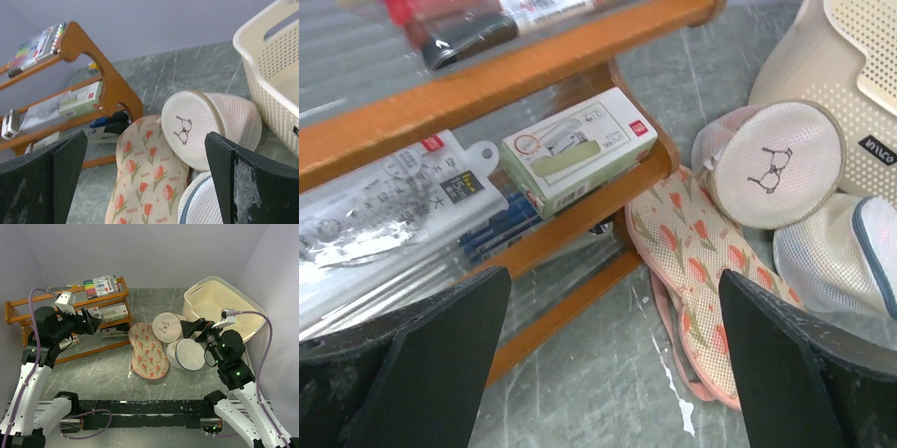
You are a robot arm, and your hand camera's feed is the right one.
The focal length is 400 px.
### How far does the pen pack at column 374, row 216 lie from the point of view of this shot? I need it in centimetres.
27.2 cm

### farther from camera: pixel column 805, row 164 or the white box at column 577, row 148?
pixel column 805, row 164

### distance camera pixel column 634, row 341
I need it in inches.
17.4 in

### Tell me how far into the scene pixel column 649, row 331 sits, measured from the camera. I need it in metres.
0.450 m

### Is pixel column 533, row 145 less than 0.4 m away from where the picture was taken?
yes

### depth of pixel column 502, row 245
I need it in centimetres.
29.3 cm

